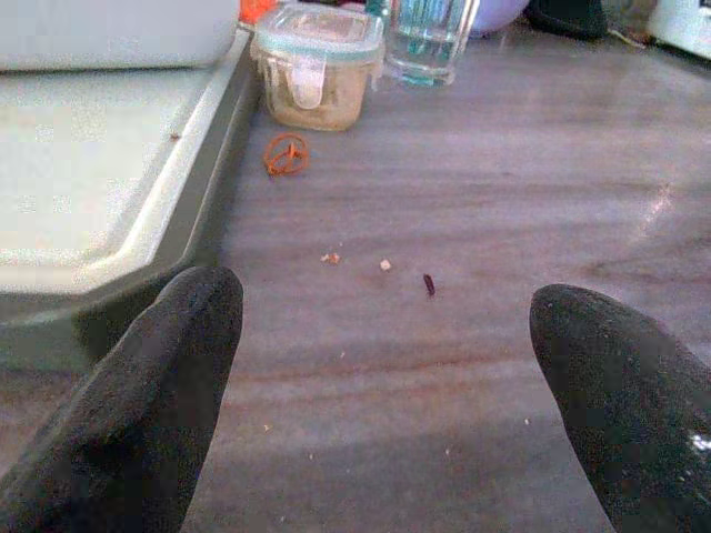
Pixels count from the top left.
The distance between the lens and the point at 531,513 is ten centimetres.
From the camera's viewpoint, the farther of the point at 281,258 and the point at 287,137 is the point at 287,137.
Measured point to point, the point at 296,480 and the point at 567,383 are six centimetres apart.
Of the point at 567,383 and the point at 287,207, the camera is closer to the point at 567,383.
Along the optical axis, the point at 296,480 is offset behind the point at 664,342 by three centimetres.
